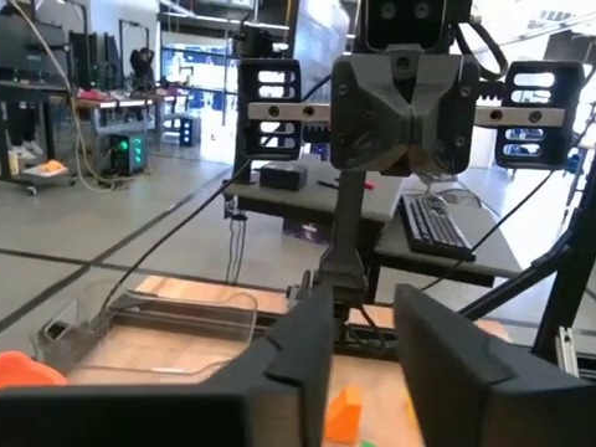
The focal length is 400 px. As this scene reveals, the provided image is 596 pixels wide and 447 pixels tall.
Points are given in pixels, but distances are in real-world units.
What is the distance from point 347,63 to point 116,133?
4.92 m

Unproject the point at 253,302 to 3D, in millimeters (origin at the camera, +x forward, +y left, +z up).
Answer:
(785, 84, -153)

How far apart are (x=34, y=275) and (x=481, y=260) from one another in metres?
2.57

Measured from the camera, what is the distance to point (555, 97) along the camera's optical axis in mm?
211

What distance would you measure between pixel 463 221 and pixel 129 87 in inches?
195.52

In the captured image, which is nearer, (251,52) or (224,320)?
(224,320)

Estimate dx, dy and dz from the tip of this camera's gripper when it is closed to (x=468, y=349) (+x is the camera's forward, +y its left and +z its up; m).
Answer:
(-0.043, -0.012, -0.001)

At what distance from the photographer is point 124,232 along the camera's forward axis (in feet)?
10.66

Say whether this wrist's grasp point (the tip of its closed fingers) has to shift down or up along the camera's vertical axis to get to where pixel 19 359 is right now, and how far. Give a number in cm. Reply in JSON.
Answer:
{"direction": "down", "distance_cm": 10.8}

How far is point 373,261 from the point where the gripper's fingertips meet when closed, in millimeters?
900

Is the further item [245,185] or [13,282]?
[13,282]

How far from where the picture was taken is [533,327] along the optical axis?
250.1 centimetres

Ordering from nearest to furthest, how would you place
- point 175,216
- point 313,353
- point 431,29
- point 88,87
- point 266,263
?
point 313,353, point 431,29, point 266,263, point 175,216, point 88,87

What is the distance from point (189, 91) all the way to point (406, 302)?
18.952 feet

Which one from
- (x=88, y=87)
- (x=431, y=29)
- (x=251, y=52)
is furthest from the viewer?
(x=88, y=87)

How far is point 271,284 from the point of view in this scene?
8.830 feet

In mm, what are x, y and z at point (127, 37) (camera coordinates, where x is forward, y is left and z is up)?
(5046, 2084, 2274)

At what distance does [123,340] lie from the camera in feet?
2.15

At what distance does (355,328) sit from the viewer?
70.7 cm

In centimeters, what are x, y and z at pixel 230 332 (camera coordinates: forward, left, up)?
(68.6, 11.3, -18.4)

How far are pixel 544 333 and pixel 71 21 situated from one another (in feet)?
17.45

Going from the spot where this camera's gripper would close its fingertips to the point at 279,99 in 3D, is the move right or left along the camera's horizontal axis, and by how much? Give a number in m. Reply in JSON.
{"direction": "left", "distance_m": 0.027}

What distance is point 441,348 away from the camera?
0.07 meters

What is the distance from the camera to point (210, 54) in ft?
17.44

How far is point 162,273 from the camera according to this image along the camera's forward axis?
8.800 feet

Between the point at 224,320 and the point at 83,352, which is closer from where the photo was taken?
the point at 83,352

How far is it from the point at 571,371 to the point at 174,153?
18.171 ft
